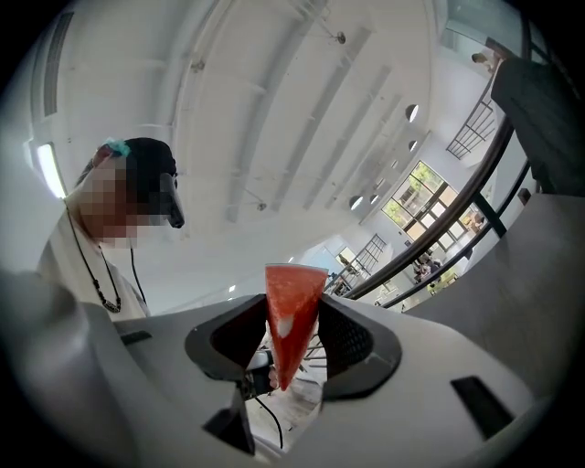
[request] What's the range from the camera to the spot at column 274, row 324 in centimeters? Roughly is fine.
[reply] ~6 cm.
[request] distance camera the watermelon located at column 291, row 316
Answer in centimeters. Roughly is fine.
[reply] ~6 cm.
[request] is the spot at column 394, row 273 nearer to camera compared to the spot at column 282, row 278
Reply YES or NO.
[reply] NO.
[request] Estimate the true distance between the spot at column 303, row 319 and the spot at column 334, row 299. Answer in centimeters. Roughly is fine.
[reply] ~2 cm.
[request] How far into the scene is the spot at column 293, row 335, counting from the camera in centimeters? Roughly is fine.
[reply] ~6 cm.
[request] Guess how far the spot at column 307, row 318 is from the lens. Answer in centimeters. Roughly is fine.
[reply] ~6 cm.
